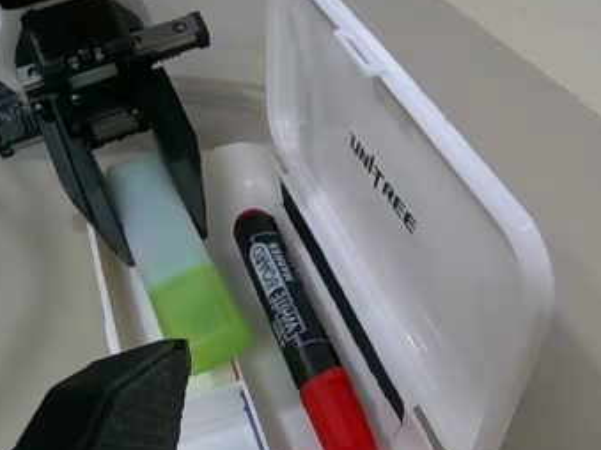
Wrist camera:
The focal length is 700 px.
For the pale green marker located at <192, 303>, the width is 0.024m.
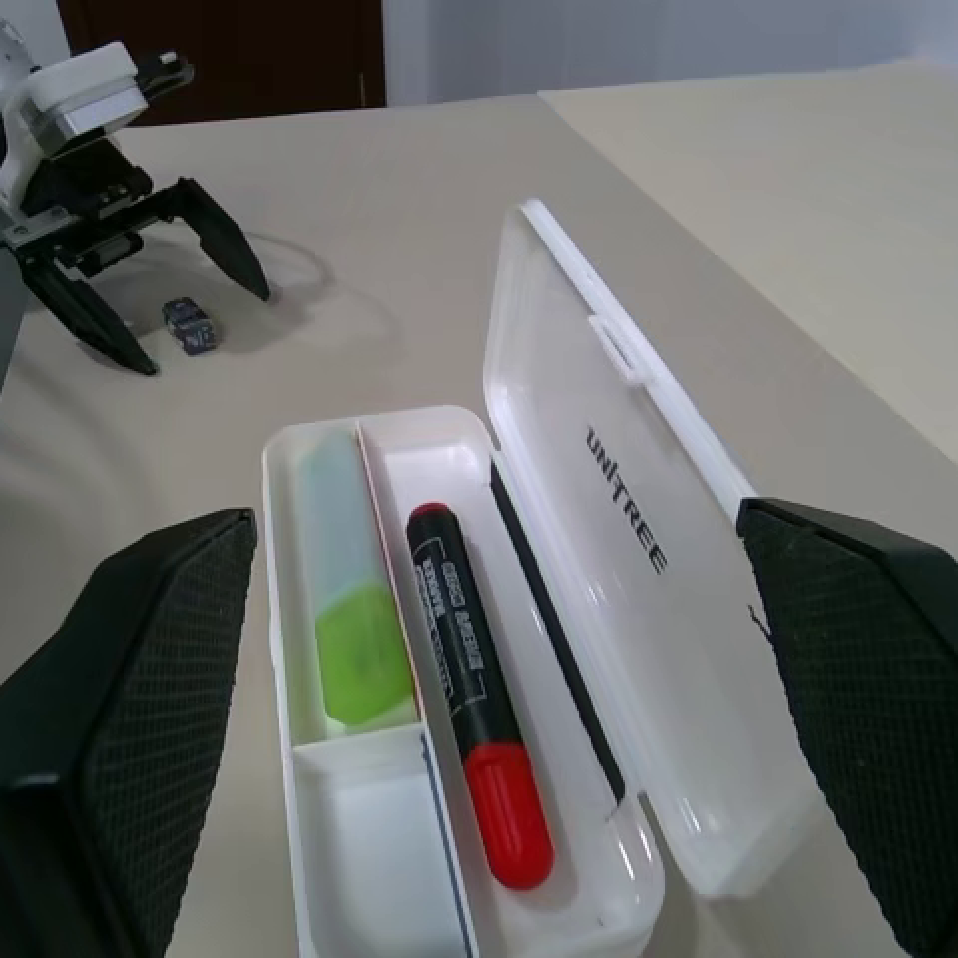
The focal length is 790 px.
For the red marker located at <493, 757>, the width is 0.016m.
